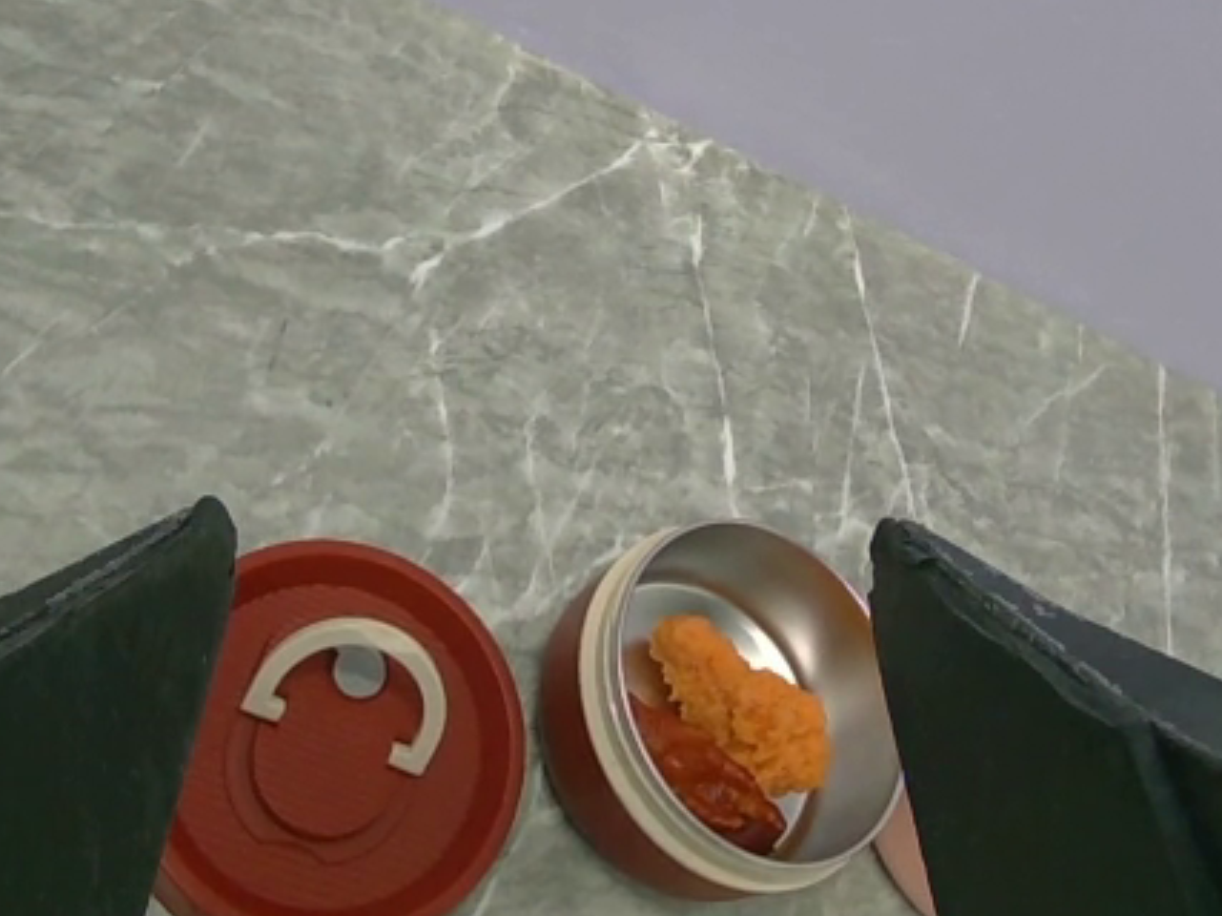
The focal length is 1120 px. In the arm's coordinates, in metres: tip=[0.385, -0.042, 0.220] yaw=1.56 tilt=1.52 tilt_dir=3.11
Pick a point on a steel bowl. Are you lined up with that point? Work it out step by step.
Steel bowl: at (782, 605)
Where the gripper would land if lowered straight down: (207, 859)
Error right in the picture ≈ 0.171 m
Error up in the picture ≈ 0.102 m
Picture right, in the arm's axes = (cos(yaw), sin(yaw)) = (cos(1.56), sin(1.56)) = (0.011, 1.000)
Picture up, in the arm's axes = (-sin(yaw), cos(yaw)) = (-1.000, 0.011)
Move = error right · picture right + error up · picture up = 0.171 · (0.011, 1.000) + 0.102 · (-1.000, 0.011) = (-0.100, 0.172) m
Target = tip + move = (0.385, -0.042) + (-0.100, 0.172) = (0.285, 0.130) m
Length of the move = √((-0.100)² + 0.172²) = 0.199 m
Lined up (within 0.02 m)? 0.199 ≥ 0.02, so no
